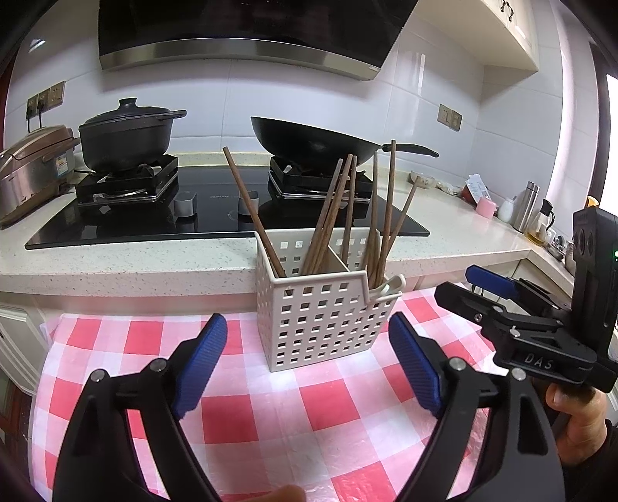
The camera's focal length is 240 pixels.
Measured from the camera, the farther of the surface at (436, 128) and the surface at (316, 425) is the surface at (436, 128).
The range from the camera to the surface at (376, 65) is 57.0 centimetres.
Measured from the camera, the surface at (180, 207) is 30.9 centimetres away.
Along the camera's viewing axis, the surface at (286, 74) is 62.4 centimetres out.
